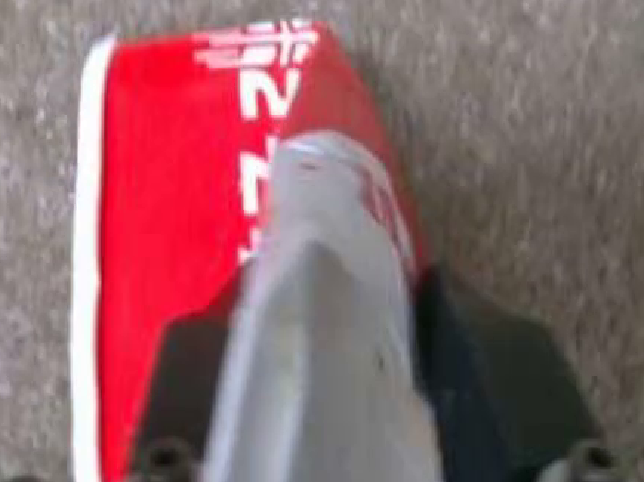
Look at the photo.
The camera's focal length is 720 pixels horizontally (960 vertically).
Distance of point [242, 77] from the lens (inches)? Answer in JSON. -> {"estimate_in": 6.3}
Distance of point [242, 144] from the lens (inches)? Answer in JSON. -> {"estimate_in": 6.3}
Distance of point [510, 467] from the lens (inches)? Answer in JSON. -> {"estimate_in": 3.5}
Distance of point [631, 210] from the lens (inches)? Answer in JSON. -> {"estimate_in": 5.9}
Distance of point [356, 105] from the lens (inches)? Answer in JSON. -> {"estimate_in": 6.0}
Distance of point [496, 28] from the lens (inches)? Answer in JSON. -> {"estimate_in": 6.2}
